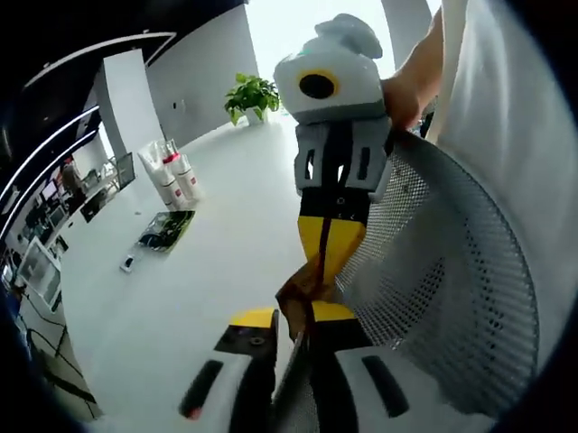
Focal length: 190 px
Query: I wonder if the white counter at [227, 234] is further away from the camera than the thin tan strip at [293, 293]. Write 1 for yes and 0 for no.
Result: 1
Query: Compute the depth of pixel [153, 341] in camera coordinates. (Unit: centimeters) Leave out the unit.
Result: 16.0
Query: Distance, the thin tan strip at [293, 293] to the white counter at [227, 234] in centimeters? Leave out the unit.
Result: 22.6
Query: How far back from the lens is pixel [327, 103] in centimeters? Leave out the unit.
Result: 11.1
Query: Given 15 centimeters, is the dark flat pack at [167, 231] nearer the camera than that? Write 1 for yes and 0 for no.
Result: 0
